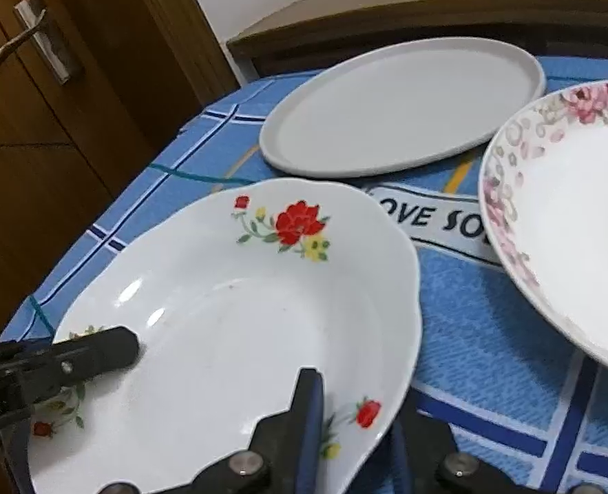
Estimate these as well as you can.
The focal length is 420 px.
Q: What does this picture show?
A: Three plates, one plain and two with floral decoration, sit on a blue patterned cloth, with black gripper parts in the foreground and a brown wooden door in the background.
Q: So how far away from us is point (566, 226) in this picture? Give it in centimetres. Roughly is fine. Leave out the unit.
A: 14
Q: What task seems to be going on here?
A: A gripper seems to be handling or reaching for a white plate with red and yellow flowers.
